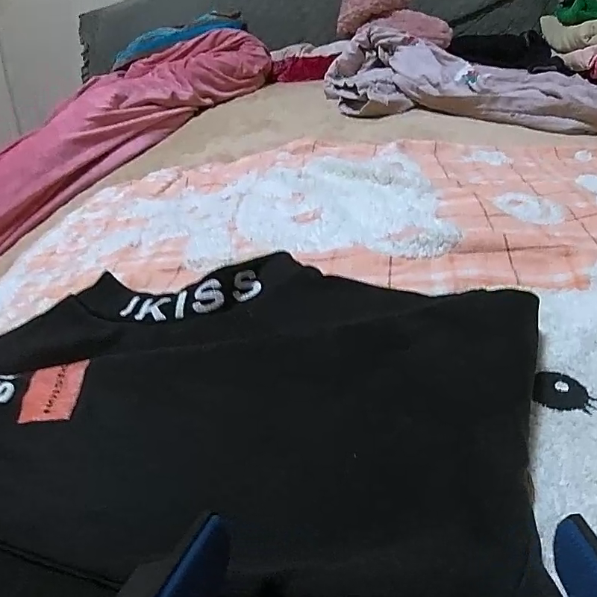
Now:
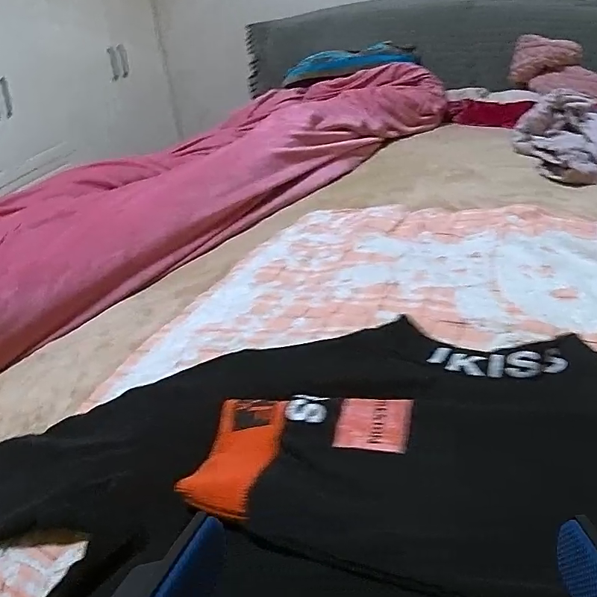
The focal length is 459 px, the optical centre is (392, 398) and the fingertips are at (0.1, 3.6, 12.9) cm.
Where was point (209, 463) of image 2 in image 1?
out of view
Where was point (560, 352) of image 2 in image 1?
[256, 274]
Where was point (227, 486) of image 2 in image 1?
out of view
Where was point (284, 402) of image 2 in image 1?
out of view
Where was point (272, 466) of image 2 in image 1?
out of view
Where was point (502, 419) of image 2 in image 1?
[182, 363]
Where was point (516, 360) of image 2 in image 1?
[200, 293]
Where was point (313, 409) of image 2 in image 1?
[4, 388]
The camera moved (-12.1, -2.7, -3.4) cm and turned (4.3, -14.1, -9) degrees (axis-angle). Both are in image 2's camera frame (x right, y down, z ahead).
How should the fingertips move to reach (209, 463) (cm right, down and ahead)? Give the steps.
Same point in image 1: out of view, so can't triangulate
Depth ≈ 26.4 cm
Right of the camera ≈ -11.3 cm
Down from the camera ≈ 4.0 cm
Offset = (right, down, depth) − fingertips = (-11.3, 4.0, 26.4) − (0.1, 3.6, 12.9) = (-11.4, 0.4, 13.5) cm
Between the fingers? no
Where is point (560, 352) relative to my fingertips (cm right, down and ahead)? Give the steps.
Same point in image 1: (256, 274)
Lens distortion: too large to triangulate
Depth ≈ 30.8 cm
Right of the camera ≈ 11.9 cm
Down from the camera ≈ -3.2 cm
Offset = (right, down, depth) − fingertips = (11.9, -3.2, 30.8) − (0.1, 3.6, 12.9) = (11.8, -6.8, 17.9) cm
Between the fingers? no
